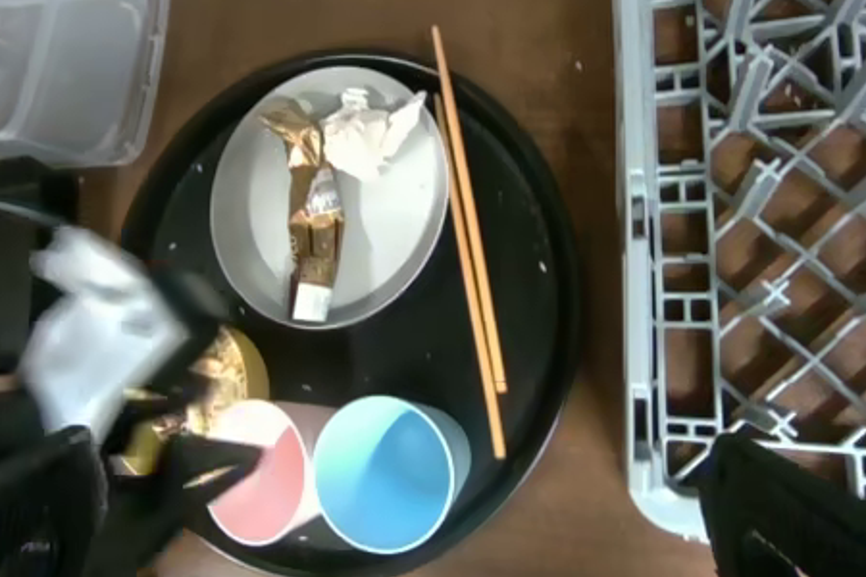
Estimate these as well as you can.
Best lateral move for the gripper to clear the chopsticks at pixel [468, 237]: left.
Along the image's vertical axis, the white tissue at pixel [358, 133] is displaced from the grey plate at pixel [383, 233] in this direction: up.
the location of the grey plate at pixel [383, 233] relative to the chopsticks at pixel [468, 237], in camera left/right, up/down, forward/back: 5.5 cm to the left, 0.3 cm up and 3.3 cm forward
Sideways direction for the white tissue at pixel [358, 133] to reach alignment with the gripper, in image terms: right.
